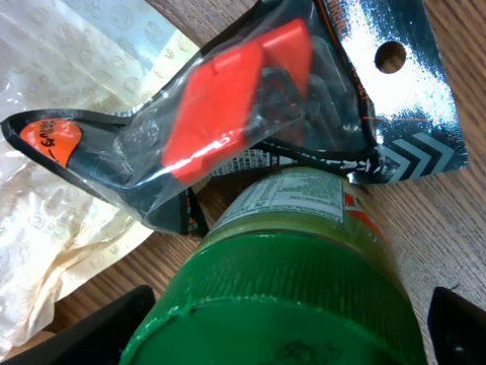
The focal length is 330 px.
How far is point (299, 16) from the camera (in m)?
0.107
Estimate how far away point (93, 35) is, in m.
0.118
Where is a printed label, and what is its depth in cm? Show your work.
Position in the image: (54, 135)
Edge pixels: (41, 152), (60, 120)
Size in pixels = sqrt((60 - 41)^2 + (152 - 120)^2) = 37 px
Real size: about 1.2 cm
Depth = focal length * real size / size in pixels = 330 * 1.2 / 37 = 10.7 cm
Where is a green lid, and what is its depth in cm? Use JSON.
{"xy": [276, 299], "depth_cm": 5.7}
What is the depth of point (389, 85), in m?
0.105
